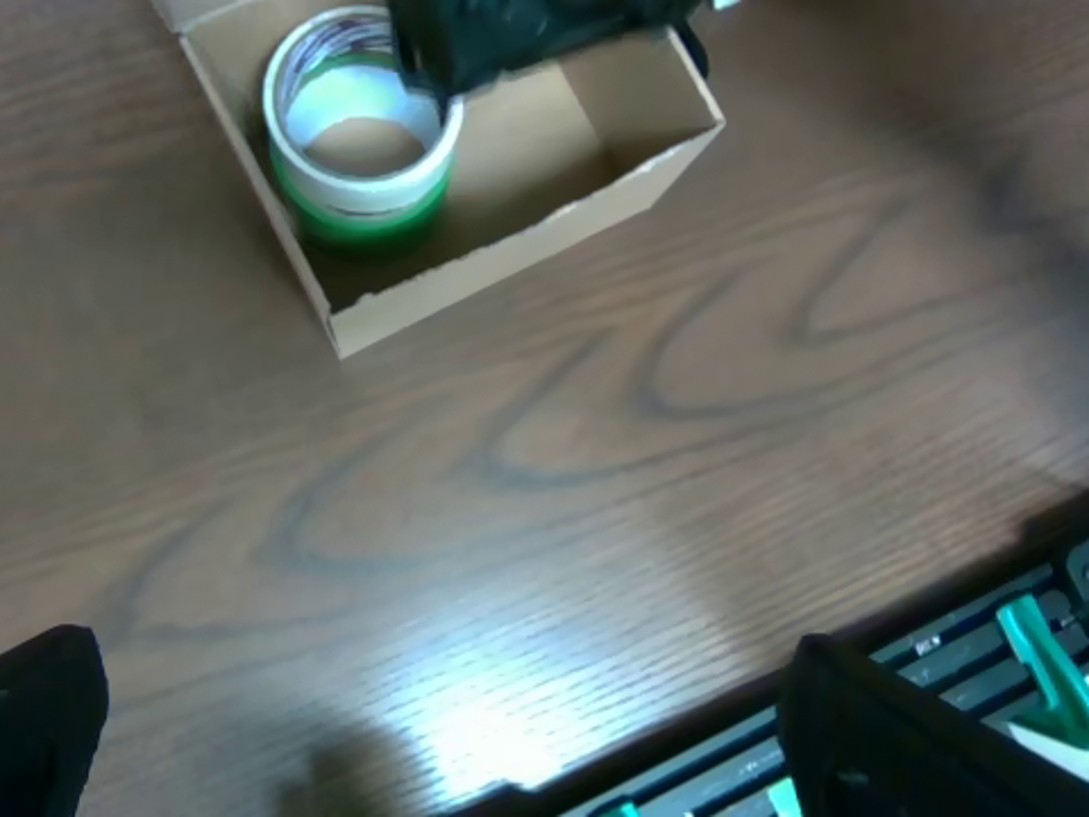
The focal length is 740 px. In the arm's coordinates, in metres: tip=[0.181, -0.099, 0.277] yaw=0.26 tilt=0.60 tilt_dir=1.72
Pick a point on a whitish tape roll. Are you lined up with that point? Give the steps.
Whitish tape roll: pixel (330, 82)
Where the gripper would land if lowered straight down: (393, 552)
Offset right in the picture ≈ -0.038 m
Offset up in the picture ≈ 0.232 m
Picture right, in the arm's axes = (cos(yaw), sin(yaw)) = (cos(0.26), sin(0.26)) = (0.966, 0.257)
Picture up, in the arm's axes = (-sin(yaw), cos(yaw)) = (-0.257, 0.966)
Move = offset right × picture right + offset up × picture up = -0.038 × (0.966, 0.257) + 0.232 × (-0.257, 0.966) = (-0.096, 0.214) m
New position = tip + move = (0.181, -0.099) + (-0.096, 0.214) = (0.085, 0.115) m
Length of the move = √((-0.096)² + 0.214²) = 0.235 m
Lined up (within 0.02 m)? 0.235 ≥ 0.02, so no
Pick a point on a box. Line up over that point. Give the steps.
Box: pixel (586, 132)
Where the gripper would land if lowered straight down: (393, 552)
Offset right in the picture ≈ 0.102 m
Offset up in the picture ≈ 0.234 m
Picture right, in the arm's axes = (cos(yaw), sin(yaw)) = (cos(0.26), sin(0.26)) = (0.966, 0.257)
Picture up, in the arm's axes = (-sin(yaw), cos(yaw)) = (-0.257, 0.966)
Move = offset right × picture right + offset up × picture up = 0.102 × (0.966, 0.257) + 0.234 × (-0.257, 0.966) = (0.038, 0.252) m
New position = tip + move = (0.181, -0.099) + (0.038, 0.252) = (0.219, 0.153) m
Length of the move = √(0.038² + 0.252²) = 0.255 m
Lined up before the move (within 0.02 m)? 0.255 ≥ 0.02, so no
